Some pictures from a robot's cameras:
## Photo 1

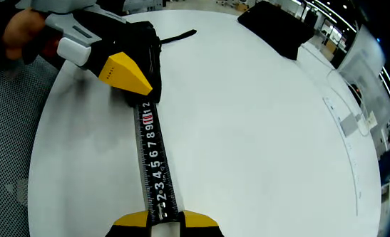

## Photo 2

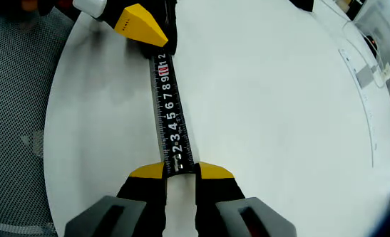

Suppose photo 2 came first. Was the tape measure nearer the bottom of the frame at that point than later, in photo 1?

no

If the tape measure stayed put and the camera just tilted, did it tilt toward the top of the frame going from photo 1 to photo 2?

no

